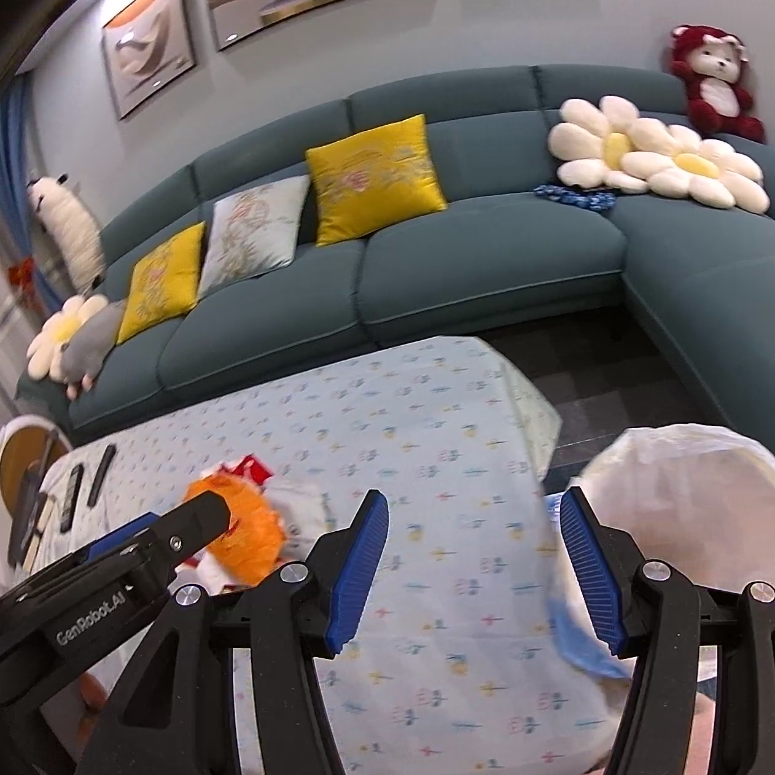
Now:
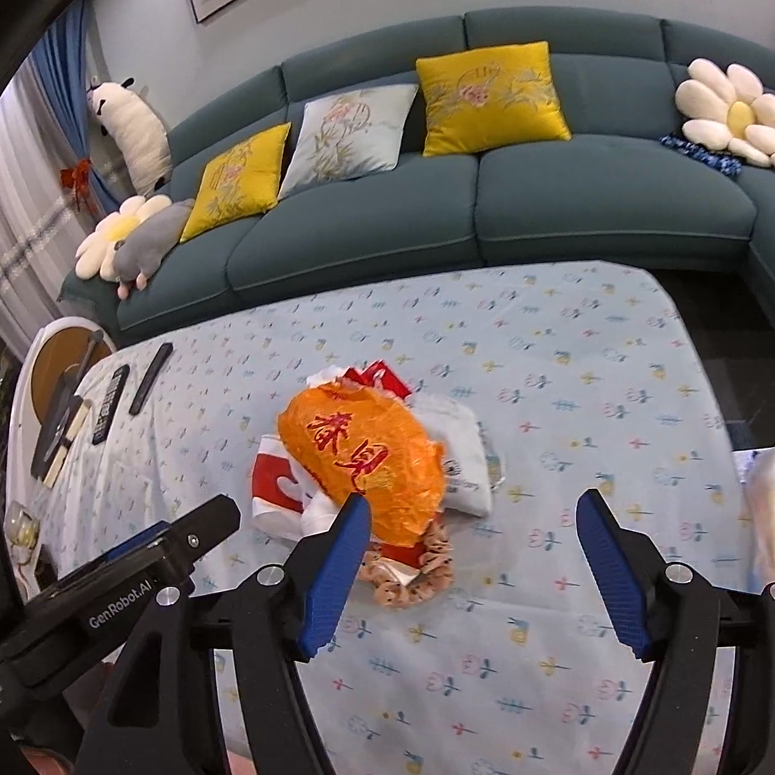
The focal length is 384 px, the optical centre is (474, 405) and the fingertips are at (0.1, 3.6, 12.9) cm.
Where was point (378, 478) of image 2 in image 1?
[236, 538]
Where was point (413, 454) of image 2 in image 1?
[257, 520]
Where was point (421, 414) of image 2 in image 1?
[271, 492]
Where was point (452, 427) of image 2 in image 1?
[296, 500]
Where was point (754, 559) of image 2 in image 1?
[552, 585]
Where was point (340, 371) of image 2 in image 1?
[220, 465]
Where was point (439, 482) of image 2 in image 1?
[278, 539]
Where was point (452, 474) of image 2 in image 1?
[294, 534]
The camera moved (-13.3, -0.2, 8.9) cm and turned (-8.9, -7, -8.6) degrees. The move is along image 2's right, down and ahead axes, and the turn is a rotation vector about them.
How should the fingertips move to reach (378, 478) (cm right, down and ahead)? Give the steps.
Same point in image 1: (236, 538)
Lens distortion: too large to triangulate
Depth by eye ~ 23.6 cm
Right of the camera ~ -6.1 cm
Down from the camera ~ 4.7 cm
Offset = (right, down, depth) - fingertips = (-6.1, 4.7, 23.6) - (0.1, 3.6, 12.9) = (-6.2, 1.1, 10.7) cm
Between the fingers? no
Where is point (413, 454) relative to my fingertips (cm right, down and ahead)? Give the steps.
Same point in image 1: (257, 520)
Lens distortion: too large to triangulate
Depth by eye ~ 24.4 cm
Right of the camera = (x - centre x) * depth / focal length = (413 - 474) * 24.4 / 384 = -3.9 cm
Down from the camera = (y - centre y) * depth / focal length = (454 - 405) * 24.4 / 384 = 3.1 cm
Offset = (right, down, depth) - fingertips = (-3.9, 3.1, 24.4) - (0.1, 3.6, 12.9) = (-4.0, -0.5, 11.5) cm
Between the fingers? no
